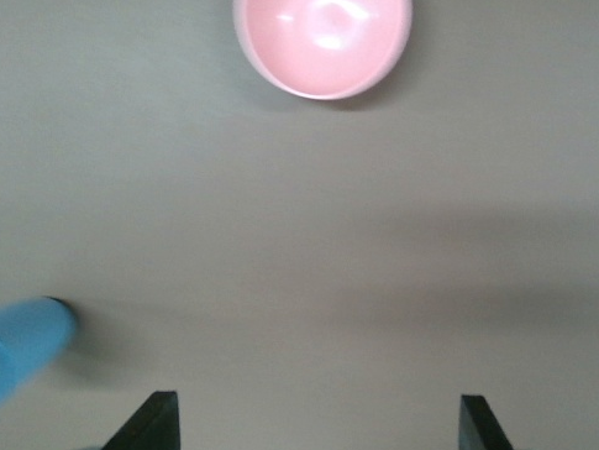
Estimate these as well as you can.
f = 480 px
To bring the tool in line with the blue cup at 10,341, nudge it left.
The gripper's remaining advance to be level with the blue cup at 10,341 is 245 mm.
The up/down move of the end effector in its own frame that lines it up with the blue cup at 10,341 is 64 mm down.
